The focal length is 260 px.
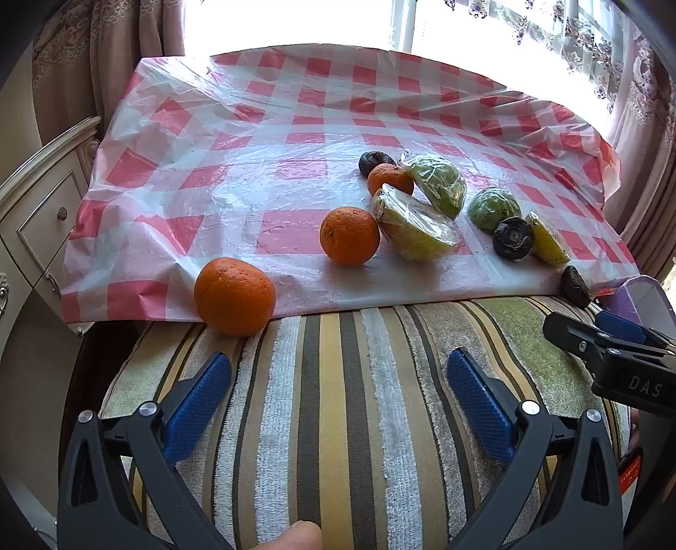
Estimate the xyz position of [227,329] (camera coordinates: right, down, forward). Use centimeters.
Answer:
(-5.7, 2.5, 12.3)

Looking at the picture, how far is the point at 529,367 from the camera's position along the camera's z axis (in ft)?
0.33

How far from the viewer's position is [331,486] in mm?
70

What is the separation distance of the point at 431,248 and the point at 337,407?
0.10m

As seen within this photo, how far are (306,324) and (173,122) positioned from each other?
35.8 centimetres

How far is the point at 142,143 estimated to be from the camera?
0.761ft

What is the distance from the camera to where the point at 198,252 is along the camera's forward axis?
0.579 feet

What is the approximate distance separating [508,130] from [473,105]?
0.11 m

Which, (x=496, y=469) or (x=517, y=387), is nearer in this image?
(x=496, y=469)

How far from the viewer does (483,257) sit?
0.625 ft

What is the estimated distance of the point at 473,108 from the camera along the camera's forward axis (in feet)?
1.62

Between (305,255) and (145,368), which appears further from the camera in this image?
(305,255)

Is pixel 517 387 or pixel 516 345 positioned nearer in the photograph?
pixel 517 387

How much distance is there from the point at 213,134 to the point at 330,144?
189 millimetres

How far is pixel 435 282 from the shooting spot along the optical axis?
167mm

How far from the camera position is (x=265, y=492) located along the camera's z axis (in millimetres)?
67

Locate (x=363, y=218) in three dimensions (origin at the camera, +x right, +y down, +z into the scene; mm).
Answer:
(15, -38, 154)
